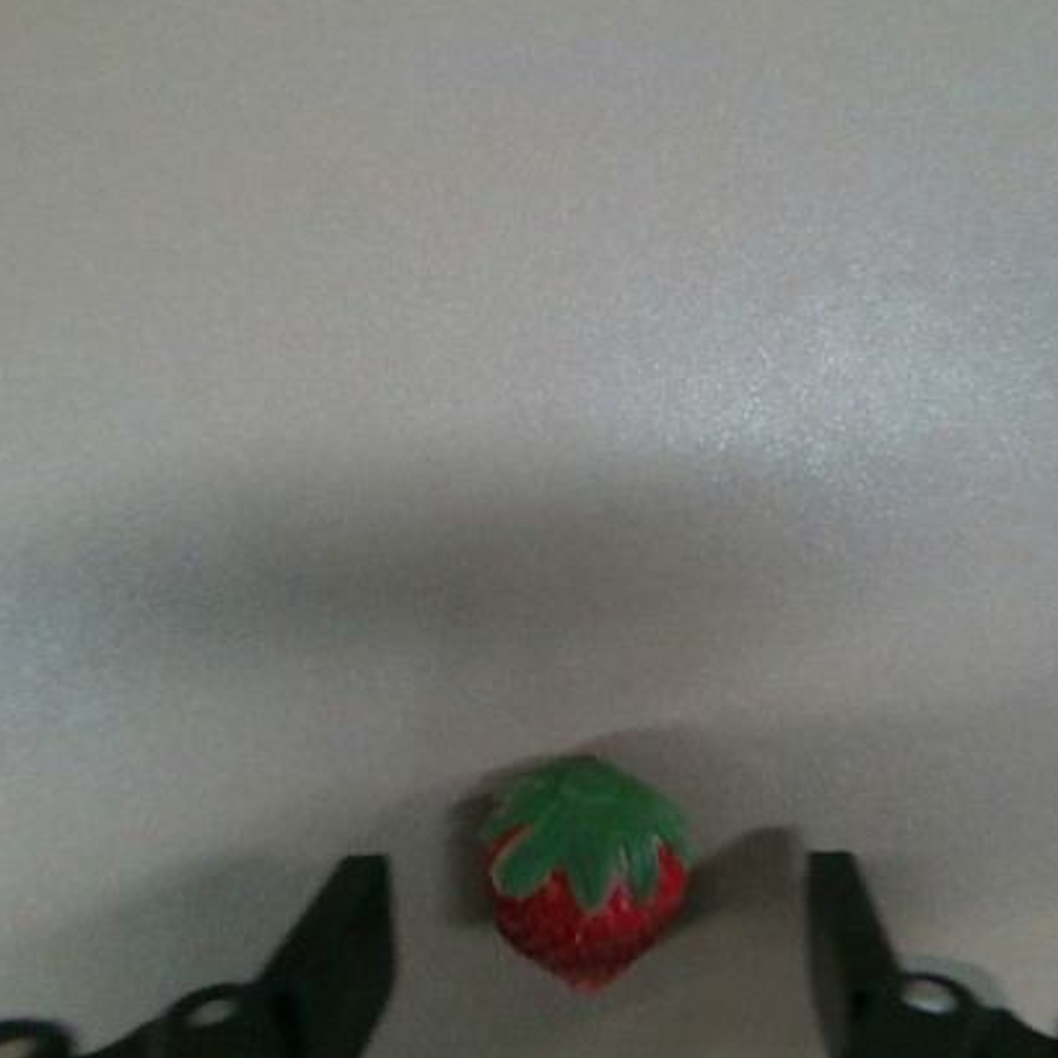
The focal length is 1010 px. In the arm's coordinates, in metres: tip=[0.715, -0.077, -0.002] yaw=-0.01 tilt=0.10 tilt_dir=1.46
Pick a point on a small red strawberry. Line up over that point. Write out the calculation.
Small red strawberry: pixel (587, 846)
Spot straight below the gripper: (599, 893)
Error right in the image ≈ 0.000 m
Error up in the image ≈ 0.014 m
Image right, in the arm's axes = (cos(yaw), sin(yaw)) = (cos(-0.01), sin(-0.01)) = (1.000, -0.010)
Image up, in the arm's axes = (-sin(yaw), cos(yaw)) = (0.010, 1.000)
Move = error right × image right + error up × image up = 0.000 × (1.000, -0.010) + 0.014 × (0.010, 1.000) = (0.000, 0.014) m
Goal = tip + move = (0.715, -0.077) + (0.000, 0.014) = (0.715, -0.063) m
Length of the move = √(0.000² + 0.014²) = 0.014 m
Lined up to begin with (within 0.02 m)? 0.014 < 0.02, so yes
